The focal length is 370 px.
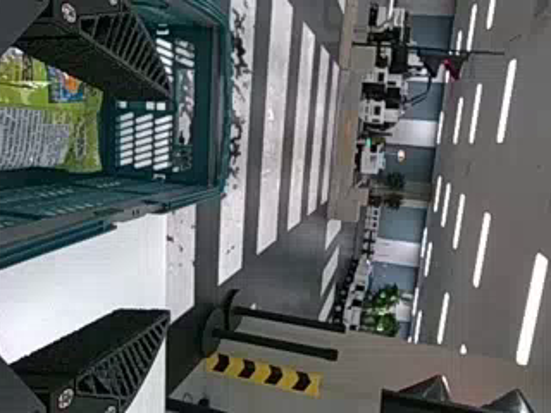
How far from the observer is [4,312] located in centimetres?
39.2

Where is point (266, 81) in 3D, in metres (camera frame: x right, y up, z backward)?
(-0.068, 1.006, -3.016)

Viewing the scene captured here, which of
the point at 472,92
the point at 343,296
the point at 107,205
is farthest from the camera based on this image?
the point at 343,296

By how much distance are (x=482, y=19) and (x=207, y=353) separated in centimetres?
907.0

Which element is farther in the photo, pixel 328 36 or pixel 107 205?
pixel 328 36

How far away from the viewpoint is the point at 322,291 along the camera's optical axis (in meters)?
7.278

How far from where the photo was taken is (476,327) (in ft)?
18.320

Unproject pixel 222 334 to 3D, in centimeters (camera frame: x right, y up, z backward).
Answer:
(-34.4, -86.1, -254.6)

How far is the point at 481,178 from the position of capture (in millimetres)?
6521

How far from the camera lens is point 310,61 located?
4.218m

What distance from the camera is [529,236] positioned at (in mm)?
3951

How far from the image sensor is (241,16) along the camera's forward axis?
246.0cm

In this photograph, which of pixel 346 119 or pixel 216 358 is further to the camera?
pixel 346 119

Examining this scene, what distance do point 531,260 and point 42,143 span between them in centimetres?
464.5

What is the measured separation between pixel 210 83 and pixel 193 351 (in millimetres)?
2314

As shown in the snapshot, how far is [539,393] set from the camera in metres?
2.324

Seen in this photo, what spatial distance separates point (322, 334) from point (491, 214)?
13.386 ft

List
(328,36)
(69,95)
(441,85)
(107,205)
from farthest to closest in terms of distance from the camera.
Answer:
(441,85) > (328,36) > (69,95) > (107,205)

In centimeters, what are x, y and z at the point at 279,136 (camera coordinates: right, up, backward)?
(5.0, 65.5, -350.8)

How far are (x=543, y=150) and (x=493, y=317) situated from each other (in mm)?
2375

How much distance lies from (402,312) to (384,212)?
146.42 inches

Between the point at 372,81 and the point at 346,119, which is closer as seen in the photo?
the point at 346,119

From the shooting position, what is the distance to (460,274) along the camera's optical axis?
23.382 feet
